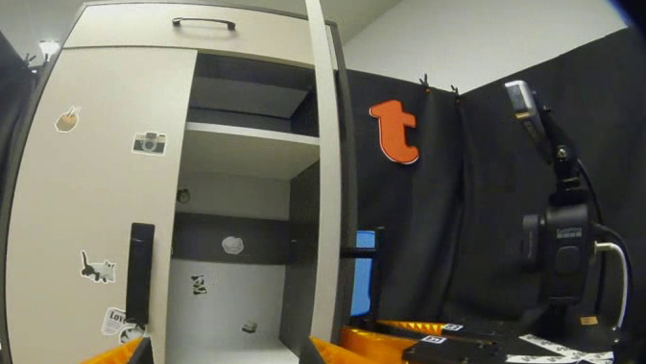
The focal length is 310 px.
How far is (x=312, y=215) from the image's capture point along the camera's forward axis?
1.918 feet

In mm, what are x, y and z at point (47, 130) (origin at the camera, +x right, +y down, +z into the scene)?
(-386, -99, 306)

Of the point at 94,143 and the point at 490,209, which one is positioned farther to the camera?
the point at 490,209

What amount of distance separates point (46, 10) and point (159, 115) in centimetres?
234.0

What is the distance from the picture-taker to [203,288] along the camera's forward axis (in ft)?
2.06

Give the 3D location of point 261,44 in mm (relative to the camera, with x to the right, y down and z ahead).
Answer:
(-90, -275, 485)

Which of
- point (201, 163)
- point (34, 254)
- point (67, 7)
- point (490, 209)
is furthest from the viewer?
point (67, 7)

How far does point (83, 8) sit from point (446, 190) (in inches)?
47.93

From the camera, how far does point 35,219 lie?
0.27 metres

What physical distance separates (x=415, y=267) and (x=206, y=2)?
104.3 cm

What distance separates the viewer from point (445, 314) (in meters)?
0.99

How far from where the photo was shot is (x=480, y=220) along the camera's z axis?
1030 mm

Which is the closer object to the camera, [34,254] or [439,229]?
[34,254]

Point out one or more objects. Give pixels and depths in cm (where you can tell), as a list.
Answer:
- stand [560, 239]
- black vertical handle [139, 273]: 29.5 cm
- light-coloured shoe cabinet [123, 28]: 39.7 cm

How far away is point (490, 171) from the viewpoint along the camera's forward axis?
1051 mm

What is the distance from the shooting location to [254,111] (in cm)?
73.1

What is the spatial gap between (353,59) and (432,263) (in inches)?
73.52

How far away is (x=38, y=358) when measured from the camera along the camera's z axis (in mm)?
216
